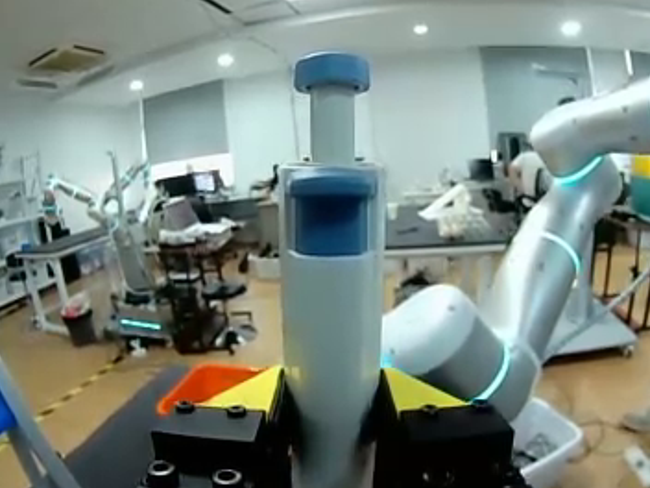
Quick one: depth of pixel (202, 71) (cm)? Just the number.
468
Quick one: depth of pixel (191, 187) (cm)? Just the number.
549
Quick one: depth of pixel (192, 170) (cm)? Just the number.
564
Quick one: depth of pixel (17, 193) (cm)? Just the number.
370
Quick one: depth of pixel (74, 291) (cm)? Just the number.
396
